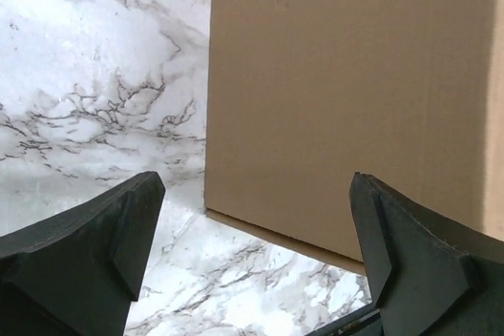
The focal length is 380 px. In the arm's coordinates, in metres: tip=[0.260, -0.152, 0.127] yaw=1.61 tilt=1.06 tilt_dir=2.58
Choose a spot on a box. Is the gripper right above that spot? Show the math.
Box: pixel (376, 33)
Where the gripper would land: (128, 155)
Gap right in the image ~ 0.063 m
Gap up in the image ~ 0.065 m
Image right, in the arm's axes = (cos(yaw), sin(yaw)) = (cos(1.61), sin(1.61)) = (-0.039, 0.999)
Image up, in the arm's axes = (-sin(yaw), cos(yaw)) = (-0.999, -0.039)
Move = gap right * image right + gap up * image up = 0.063 * (-0.039, 0.999) + 0.065 * (-0.999, -0.039) = (-0.067, 0.060) m
Target = tip + move = (0.260, -0.152) + (-0.067, 0.060) = (0.193, -0.092) m
Distance to move = sqrt((-0.067)**2 + 0.060**2) = 0.090 m
Lined up (within 0.02 m)? 0.090 >= 0.02, so no
